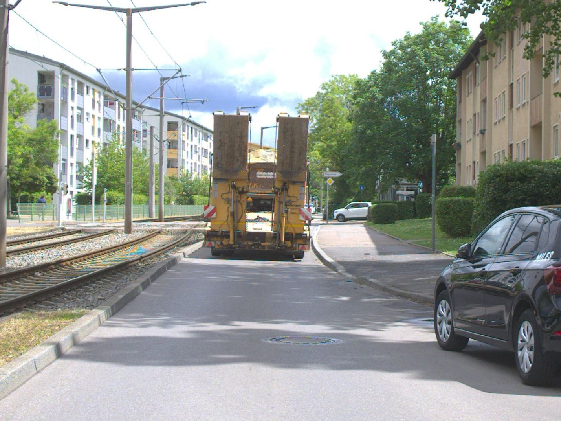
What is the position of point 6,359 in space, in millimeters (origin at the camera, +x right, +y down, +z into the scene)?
(-2377, 1285, 11680)

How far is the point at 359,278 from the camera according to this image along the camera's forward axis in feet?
84.3

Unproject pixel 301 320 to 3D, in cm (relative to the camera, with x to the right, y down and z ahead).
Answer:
(26, 136, 1675)

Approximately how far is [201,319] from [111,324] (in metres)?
1.65

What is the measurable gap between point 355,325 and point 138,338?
2.99m

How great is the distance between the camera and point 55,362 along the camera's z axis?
11576mm

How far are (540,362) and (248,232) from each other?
21.3 m

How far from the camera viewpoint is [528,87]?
58.8 meters

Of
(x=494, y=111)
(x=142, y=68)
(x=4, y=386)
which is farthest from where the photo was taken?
(x=494, y=111)

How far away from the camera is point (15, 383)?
10006 mm

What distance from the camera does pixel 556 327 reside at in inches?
399

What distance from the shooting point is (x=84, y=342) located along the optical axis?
13.1 meters

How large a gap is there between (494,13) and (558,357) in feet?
38.2

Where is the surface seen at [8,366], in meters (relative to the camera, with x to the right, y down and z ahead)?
(-2.26, 1.29, 11.15)

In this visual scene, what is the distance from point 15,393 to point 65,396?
0.43 meters

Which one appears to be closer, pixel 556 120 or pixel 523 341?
pixel 523 341

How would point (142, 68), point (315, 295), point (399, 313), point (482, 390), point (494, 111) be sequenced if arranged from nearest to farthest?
point (482, 390), point (399, 313), point (315, 295), point (142, 68), point (494, 111)

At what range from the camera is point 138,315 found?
56.0ft

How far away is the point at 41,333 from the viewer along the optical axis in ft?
45.2

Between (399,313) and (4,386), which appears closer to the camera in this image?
(4,386)

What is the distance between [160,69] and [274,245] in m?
28.3

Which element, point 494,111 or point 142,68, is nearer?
point 142,68

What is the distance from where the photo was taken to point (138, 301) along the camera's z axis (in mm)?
18262
